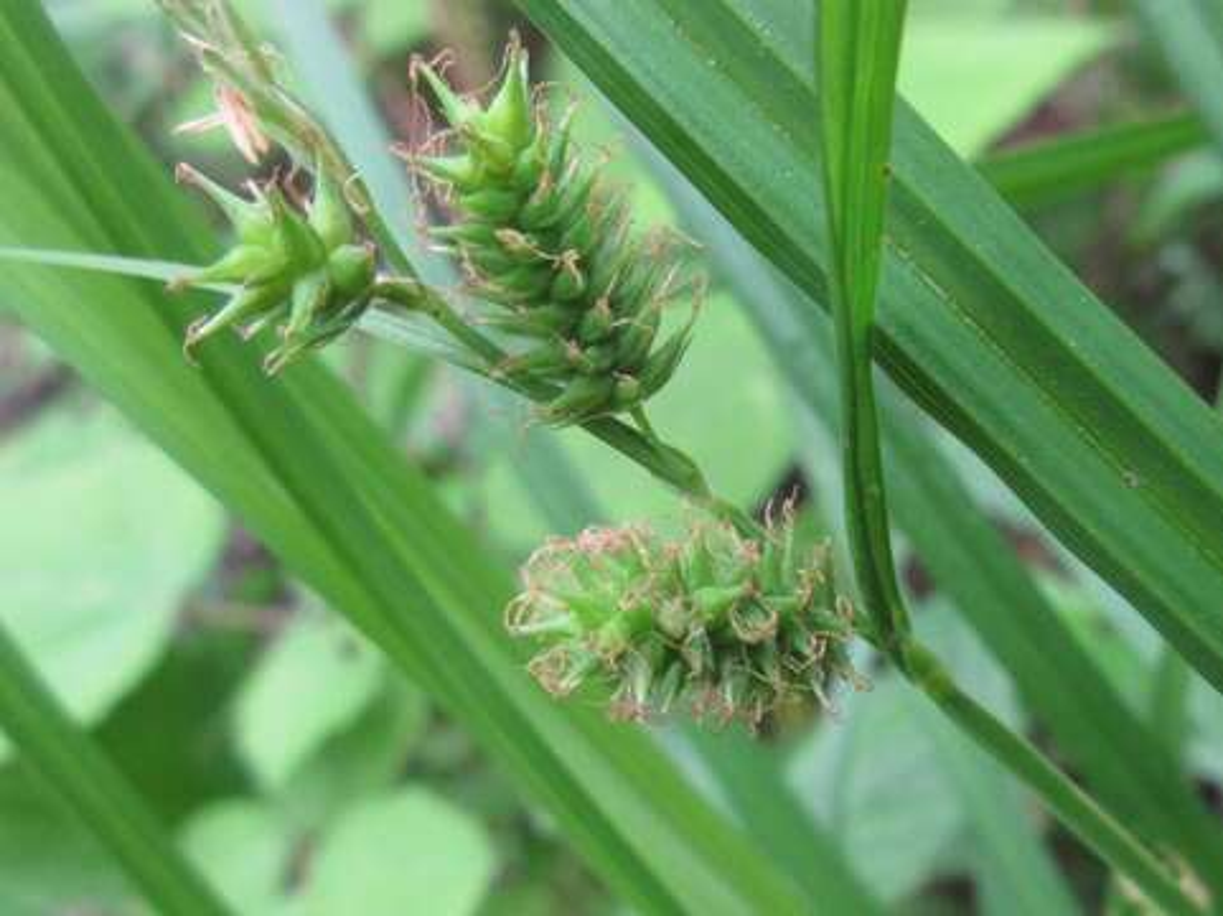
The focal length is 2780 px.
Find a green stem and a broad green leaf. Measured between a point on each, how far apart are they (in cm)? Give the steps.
Green stem: pixel (542, 390), depth ≈ 13.1 cm
Broad green leaf: pixel (990, 67), depth ≈ 30.0 cm
Offset across the image ≈ 5.9 cm
Depth offset = 30.0 - 13.1 = 16.9 cm
Distance = √(offset across the image² + depth offset²) = √(5.9² + 16.9²) = 17.9 cm
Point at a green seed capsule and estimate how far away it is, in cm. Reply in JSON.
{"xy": [555, 250], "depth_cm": 12.7}
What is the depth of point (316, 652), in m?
0.29
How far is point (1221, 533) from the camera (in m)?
0.13
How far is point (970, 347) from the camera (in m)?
0.13
